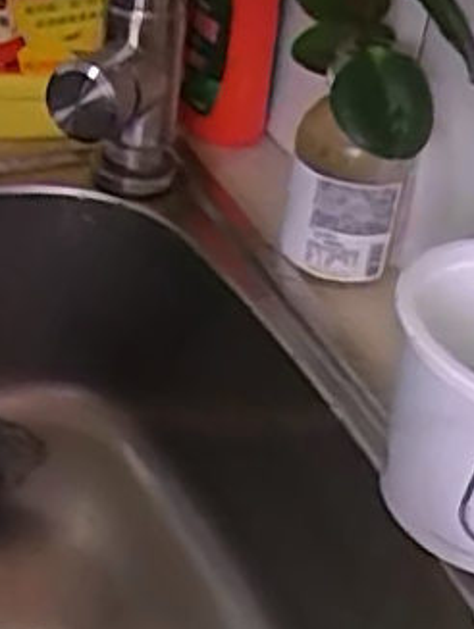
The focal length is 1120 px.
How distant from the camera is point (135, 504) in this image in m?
0.646

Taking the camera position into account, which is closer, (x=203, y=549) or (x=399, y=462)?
(x=399, y=462)

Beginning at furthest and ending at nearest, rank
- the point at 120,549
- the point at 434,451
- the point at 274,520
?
the point at 120,549, the point at 274,520, the point at 434,451

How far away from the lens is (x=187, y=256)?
1.918 feet

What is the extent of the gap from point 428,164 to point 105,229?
0.186m

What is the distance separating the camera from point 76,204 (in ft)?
2.035

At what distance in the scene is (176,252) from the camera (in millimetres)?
590

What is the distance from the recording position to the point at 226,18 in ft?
2.115

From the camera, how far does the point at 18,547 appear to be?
2.144ft

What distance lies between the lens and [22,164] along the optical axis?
24.55 inches

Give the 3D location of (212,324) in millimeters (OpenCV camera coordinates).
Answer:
(-13, 5, 595)

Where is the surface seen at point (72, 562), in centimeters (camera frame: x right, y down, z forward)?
(-9.5, 14.3, 64.3)

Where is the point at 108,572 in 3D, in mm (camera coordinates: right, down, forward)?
(-73, 147, 635)

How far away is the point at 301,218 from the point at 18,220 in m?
0.187

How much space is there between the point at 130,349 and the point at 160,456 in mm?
67

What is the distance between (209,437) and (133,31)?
22.4 cm

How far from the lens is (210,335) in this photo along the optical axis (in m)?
0.599

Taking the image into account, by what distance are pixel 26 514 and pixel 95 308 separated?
0.422 feet

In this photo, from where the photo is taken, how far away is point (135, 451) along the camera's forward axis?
653mm

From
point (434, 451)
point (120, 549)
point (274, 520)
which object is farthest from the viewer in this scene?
point (120, 549)

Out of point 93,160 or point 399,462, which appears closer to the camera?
point 399,462

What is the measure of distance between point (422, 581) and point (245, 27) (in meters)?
0.344

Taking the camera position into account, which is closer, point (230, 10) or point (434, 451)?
point (434, 451)
